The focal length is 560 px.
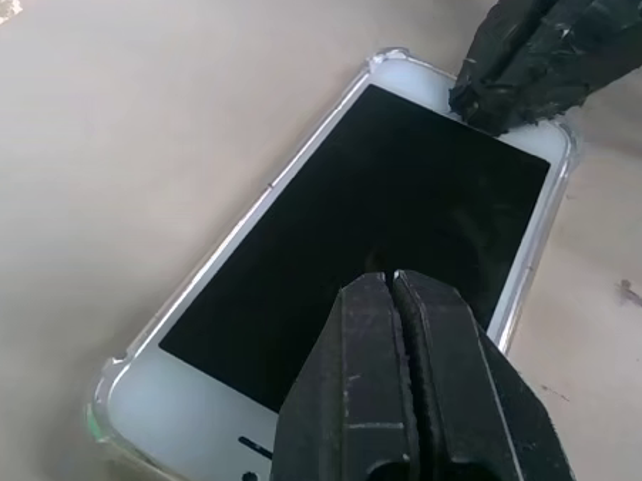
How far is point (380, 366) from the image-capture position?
0.066 meters

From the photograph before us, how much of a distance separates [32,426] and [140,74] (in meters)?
0.082

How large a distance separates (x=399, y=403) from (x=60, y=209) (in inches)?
3.08

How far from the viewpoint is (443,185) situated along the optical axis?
4.86 inches

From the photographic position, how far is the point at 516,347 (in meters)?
0.103

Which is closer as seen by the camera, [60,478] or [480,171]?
[60,478]

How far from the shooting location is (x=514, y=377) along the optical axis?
0.065m

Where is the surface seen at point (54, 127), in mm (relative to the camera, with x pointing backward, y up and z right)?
(-120, 24, -56)

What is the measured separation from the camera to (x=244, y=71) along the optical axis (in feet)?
0.447

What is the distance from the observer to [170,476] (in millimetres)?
81

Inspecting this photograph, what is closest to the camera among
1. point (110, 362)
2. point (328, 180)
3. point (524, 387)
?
point (524, 387)

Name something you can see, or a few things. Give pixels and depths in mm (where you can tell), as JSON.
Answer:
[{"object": "white smartphone", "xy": [358, 248], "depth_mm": 111}, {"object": "clear plastic phone case", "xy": [103, 396]}]

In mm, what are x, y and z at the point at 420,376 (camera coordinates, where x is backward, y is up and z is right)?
(-64, -16, 12)

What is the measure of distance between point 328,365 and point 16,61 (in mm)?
108

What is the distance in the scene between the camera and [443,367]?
6.4cm

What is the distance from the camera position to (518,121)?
135 millimetres

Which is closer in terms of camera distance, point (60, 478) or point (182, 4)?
point (60, 478)

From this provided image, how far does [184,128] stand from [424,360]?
0.265ft
